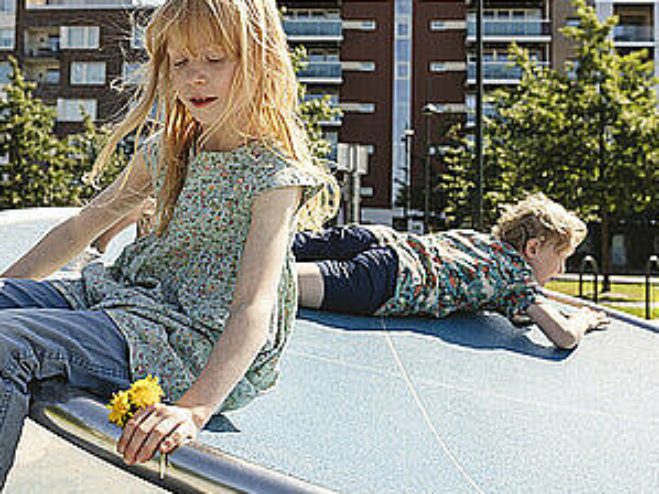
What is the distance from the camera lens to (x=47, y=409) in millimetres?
1939

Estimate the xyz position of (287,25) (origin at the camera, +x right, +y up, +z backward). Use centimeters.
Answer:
(-206, 1098, -5103)

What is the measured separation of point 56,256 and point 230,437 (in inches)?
31.7

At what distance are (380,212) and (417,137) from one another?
4.44 m

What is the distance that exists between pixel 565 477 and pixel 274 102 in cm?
104

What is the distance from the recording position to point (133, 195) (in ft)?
8.68

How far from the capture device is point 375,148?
55.2m

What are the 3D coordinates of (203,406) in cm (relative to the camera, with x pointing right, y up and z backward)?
(-24, -30, -196)

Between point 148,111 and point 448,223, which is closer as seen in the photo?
point 148,111

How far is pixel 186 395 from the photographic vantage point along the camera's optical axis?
1977 millimetres

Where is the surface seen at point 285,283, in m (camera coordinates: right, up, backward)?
(-0.10, -0.08, -2.40)

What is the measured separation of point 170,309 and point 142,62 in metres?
0.70

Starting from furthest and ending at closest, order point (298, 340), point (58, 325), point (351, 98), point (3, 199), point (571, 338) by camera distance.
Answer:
1. point (351, 98)
2. point (3, 199)
3. point (571, 338)
4. point (298, 340)
5. point (58, 325)

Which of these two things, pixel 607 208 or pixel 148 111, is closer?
pixel 148 111

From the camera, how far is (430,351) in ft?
10.6

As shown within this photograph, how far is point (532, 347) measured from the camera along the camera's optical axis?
11.8 feet

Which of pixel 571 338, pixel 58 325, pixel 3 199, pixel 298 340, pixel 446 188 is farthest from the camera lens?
pixel 446 188

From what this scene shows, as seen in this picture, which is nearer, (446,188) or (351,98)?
(446,188)

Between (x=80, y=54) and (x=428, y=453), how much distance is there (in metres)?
55.9

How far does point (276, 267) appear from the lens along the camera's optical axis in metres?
2.16

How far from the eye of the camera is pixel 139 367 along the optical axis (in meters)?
2.06

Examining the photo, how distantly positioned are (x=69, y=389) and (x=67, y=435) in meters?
0.10

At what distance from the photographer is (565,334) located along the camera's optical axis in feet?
11.9
